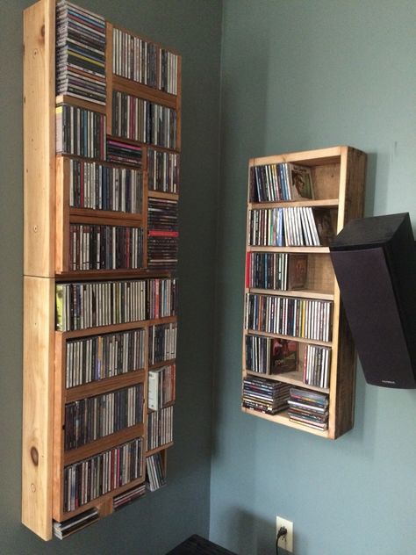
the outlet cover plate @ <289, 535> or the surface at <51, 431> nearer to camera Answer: The surface at <51, 431>, it seems.
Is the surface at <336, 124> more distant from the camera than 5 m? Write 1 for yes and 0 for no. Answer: 0
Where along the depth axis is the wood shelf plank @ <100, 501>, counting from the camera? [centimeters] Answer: Looks like 192 cm.
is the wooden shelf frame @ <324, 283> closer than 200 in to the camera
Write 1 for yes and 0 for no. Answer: 1
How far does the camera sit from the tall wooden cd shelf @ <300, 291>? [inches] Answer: It's 84 in away.
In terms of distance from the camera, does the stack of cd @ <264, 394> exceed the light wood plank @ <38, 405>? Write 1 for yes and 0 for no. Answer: 1
